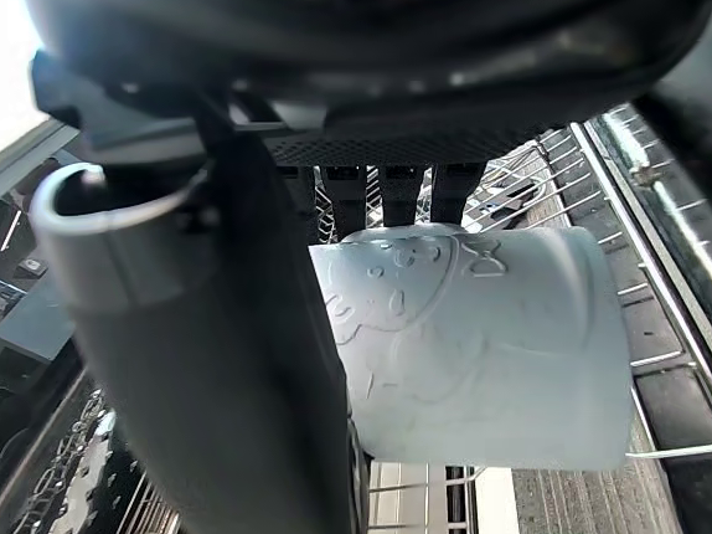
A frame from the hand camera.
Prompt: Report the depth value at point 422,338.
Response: 94 mm

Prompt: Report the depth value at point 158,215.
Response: 47 mm

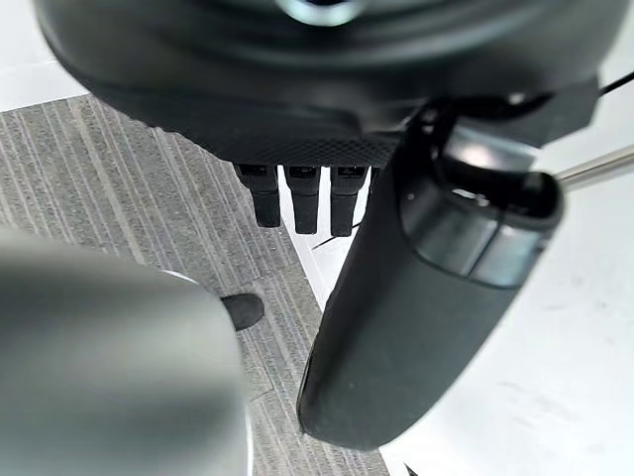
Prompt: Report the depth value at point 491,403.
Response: 255 mm

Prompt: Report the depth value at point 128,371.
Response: 83 mm

